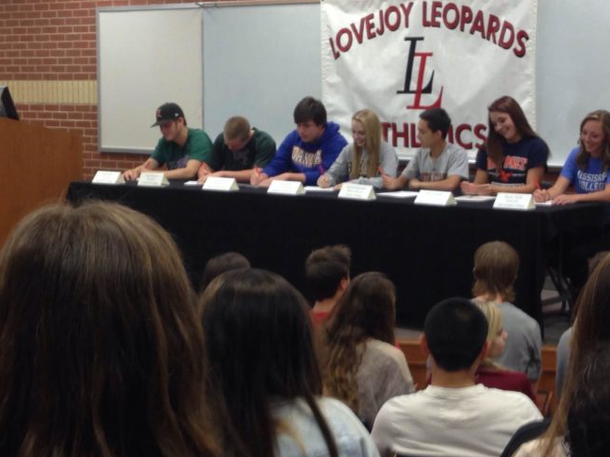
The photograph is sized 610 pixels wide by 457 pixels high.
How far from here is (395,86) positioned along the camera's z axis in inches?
275

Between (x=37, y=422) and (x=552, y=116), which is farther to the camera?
(x=552, y=116)

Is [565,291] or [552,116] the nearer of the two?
[565,291]

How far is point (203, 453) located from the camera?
868 mm

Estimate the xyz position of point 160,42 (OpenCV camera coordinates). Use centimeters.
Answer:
(-119, -153, 801)

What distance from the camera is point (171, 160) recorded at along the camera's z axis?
680 centimetres

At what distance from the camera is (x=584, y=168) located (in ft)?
17.3

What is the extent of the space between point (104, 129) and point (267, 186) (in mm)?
3074

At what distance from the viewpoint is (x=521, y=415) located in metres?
2.19

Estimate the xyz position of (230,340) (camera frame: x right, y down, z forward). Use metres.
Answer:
(-0.12, 0.18, 1.51)

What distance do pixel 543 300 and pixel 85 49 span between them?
186 inches

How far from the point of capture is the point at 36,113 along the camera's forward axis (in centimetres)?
887

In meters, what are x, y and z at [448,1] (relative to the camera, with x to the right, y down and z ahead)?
(1.01, -1.60, 6.76)

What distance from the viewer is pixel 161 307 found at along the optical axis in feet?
2.85

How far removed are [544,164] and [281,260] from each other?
1.60 metres

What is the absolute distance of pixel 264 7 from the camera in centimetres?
752

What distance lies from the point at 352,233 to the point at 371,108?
2.11 metres

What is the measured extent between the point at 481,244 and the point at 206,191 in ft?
5.72

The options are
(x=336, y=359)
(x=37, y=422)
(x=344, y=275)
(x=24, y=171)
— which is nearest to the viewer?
(x=37, y=422)

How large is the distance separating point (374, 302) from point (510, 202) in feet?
7.11

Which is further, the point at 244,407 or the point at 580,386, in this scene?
the point at 244,407

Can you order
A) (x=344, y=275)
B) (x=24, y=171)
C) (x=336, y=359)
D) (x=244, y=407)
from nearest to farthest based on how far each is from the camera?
(x=244, y=407) < (x=336, y=359) < (x=344, y=275) < (x=24, y=171)

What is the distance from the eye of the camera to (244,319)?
1.52m
